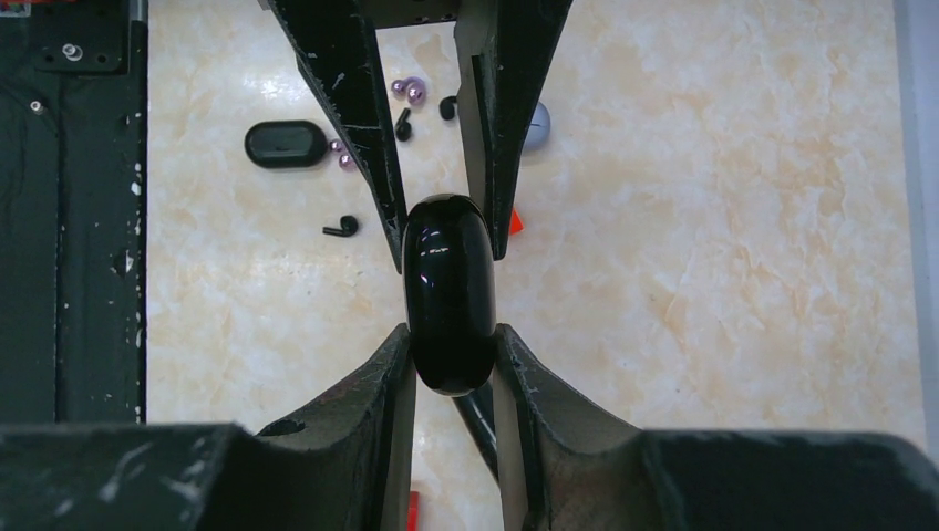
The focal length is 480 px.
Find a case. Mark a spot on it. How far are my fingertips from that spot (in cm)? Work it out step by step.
Where the fingertips would meet: pixel (457, 335), depth ≈ 14.9 cm
Case: pixel (449, 293), depth ≈ 11.6 cm
Forward = object depth − fingertip depth = 11.6 − 14.9 = -3.3 cm
Right of the fingertips ≈ -0.1 cm
Down from the fingertips ≈ -1.4 cm
Straight-line distance = √(forward² + right² + down²) = √((-3.3)² + (-0.1)² + (-1.4)²) = 3.6 cm
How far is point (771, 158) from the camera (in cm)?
45.2
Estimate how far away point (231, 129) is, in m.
0.41
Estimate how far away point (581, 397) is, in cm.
9.0
